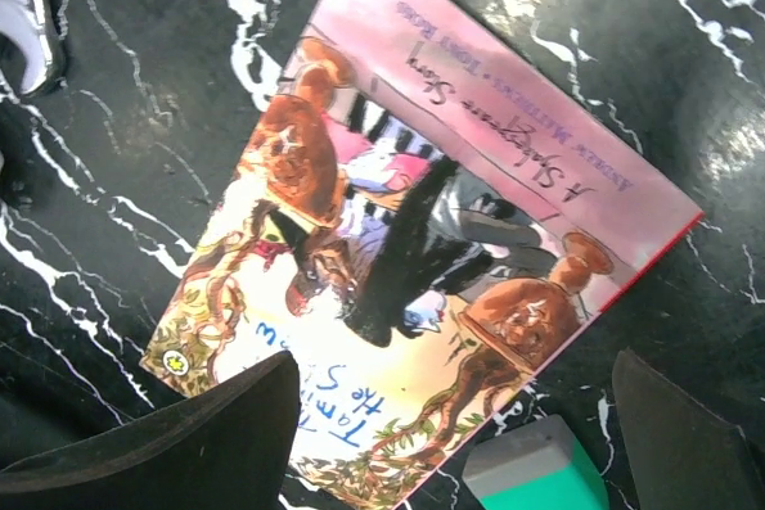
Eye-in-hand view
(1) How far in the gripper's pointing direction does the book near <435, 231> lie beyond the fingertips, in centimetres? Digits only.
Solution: 5.4
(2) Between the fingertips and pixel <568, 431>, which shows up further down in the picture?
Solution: pixel <568, 431>
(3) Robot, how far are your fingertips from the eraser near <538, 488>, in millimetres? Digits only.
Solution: 89
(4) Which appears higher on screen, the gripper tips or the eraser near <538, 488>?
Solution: the gripper tips
